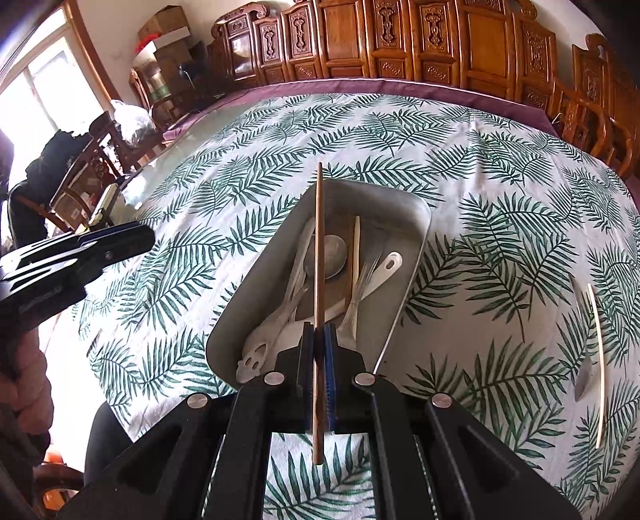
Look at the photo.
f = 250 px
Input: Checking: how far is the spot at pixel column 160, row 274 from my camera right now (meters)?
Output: Around 0.302 m.
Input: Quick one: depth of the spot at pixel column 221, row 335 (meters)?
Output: Around 0.181 m.
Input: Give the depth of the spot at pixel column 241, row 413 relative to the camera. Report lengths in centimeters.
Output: Around 6.3 cm.
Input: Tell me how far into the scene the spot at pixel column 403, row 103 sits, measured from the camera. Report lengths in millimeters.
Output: Around 438 mm.
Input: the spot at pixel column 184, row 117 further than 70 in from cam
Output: Nope.
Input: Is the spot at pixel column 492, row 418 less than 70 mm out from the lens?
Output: Nope.
